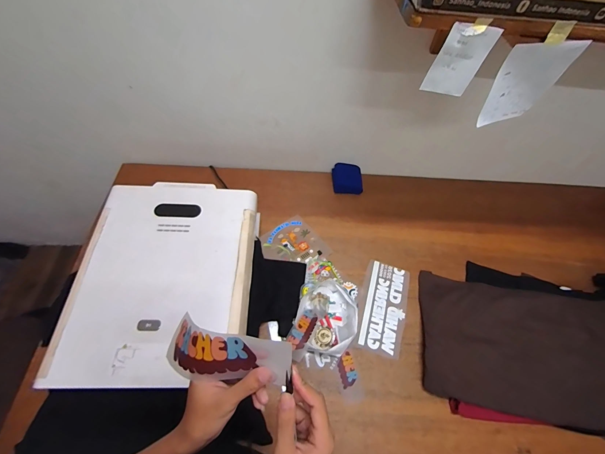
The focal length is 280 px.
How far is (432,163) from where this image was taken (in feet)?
3.586

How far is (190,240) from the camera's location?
2.397 feet

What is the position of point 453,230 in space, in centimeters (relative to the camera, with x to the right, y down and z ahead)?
(54.6, 1.3, 102.7)

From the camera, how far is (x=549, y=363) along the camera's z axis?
741mm

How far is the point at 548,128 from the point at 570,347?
2.314ft

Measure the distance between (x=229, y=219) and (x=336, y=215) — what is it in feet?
1.373

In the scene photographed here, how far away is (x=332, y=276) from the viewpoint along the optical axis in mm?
892

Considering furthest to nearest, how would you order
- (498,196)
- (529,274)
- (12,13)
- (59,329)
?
1. (498,196)
2. (529,274)
3. (12,13)
4. (59,329)

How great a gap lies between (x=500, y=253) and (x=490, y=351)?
1.199 feet

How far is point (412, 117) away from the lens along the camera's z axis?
0.977 metres

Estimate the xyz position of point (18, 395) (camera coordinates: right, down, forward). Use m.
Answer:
(-0.663, 0.393, 0.654)

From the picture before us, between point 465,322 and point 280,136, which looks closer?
point 465,322

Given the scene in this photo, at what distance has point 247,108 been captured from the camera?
0.941 meters

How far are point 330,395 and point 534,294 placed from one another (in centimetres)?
65.7

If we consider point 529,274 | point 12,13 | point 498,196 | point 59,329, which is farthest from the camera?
point 498,196

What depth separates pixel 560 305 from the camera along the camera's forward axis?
0.775 m

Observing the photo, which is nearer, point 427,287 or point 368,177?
point 427,287

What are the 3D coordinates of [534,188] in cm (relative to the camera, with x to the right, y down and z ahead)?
(96.2, -16.0, 118.0)

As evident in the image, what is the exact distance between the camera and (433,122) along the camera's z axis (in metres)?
0.980

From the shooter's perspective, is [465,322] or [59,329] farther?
[465,322]

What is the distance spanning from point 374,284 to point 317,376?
1.047ft

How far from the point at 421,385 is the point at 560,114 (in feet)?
3.151

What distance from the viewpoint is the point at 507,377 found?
2.530 ft
